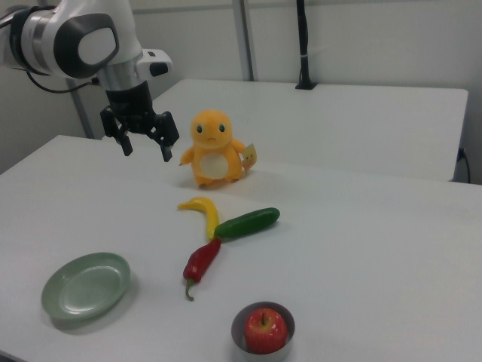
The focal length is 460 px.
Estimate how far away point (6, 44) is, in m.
0.688
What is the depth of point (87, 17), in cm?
66.9
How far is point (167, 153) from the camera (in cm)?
88.6
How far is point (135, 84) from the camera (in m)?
0.785
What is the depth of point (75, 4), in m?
0.667
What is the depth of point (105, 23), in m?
0.685
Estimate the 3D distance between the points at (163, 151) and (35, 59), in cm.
28.5
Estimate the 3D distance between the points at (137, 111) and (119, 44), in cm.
12.7
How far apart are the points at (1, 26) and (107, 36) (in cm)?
15.7
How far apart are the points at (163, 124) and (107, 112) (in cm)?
12.3
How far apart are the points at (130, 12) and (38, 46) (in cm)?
16.1
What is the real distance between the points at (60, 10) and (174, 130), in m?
0.284
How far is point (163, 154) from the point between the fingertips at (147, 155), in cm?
5.2
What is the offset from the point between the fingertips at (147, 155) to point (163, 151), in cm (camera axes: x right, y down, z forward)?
3.9, -0.5, -4.0
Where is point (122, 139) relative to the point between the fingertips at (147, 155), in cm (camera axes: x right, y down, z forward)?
-4.8, -3.1, -1.3
